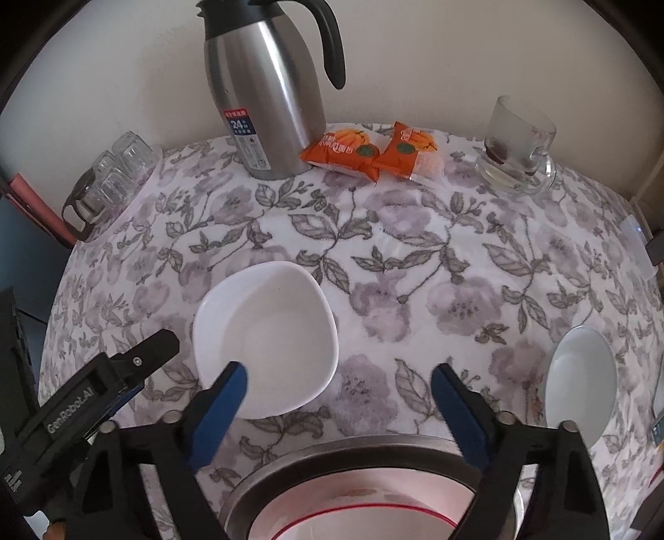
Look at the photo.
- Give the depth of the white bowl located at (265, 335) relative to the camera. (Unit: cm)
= 23
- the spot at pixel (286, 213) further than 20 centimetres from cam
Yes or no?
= yes
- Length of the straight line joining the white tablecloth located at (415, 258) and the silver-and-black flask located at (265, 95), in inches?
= 9
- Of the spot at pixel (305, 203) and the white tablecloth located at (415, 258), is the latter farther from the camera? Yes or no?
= no
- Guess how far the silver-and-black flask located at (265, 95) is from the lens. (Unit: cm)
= 20
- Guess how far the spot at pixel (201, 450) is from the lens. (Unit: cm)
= 6
